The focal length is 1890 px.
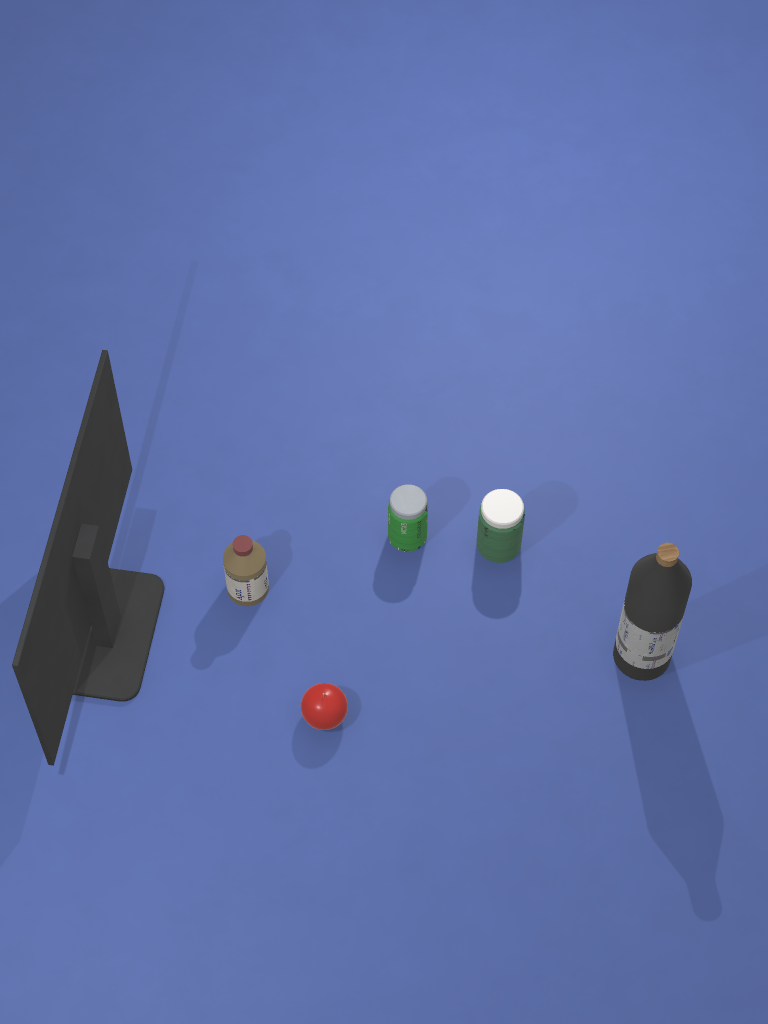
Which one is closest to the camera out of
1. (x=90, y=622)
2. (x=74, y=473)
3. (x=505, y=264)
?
(x=74, y=473)

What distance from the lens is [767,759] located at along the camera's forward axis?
2.795 metres

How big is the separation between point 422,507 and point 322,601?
216 mm

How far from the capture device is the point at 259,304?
10.616ft

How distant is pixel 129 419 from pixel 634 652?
923mm

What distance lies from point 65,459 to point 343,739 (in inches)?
26.56

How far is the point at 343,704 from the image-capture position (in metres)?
2.785

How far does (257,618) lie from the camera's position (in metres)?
2.917

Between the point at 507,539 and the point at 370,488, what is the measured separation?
0.265 metres

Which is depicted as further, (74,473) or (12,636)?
(12,636)

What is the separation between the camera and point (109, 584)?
2796 mm

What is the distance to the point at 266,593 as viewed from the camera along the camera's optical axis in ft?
9.620

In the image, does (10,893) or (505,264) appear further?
(505,264)

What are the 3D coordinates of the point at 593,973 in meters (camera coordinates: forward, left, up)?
(2.625, -0.291, -0.641)

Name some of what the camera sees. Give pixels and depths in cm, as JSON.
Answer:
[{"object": "bottle", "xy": [246, 571], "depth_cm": 284.5}]

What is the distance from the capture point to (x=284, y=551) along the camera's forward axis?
2.980 metres

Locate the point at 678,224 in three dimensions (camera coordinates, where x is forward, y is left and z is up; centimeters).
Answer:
(333.0, -51.9, 50.6)

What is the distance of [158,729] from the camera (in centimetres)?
281.9
